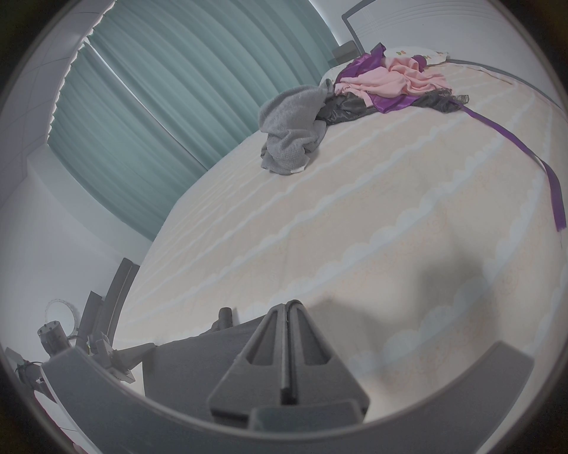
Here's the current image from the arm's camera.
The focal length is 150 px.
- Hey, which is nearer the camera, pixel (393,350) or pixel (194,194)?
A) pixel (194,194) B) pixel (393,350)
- B
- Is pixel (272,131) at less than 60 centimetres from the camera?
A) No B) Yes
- B
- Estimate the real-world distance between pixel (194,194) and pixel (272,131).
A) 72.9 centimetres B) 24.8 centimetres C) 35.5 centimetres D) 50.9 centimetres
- A
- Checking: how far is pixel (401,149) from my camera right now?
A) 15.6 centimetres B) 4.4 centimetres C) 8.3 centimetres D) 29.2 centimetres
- A
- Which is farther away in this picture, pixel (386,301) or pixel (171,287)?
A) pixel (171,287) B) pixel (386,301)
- A
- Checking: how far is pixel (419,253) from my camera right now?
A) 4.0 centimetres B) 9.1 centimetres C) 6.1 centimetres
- B
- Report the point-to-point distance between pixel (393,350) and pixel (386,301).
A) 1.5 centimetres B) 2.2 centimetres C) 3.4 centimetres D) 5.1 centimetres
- C
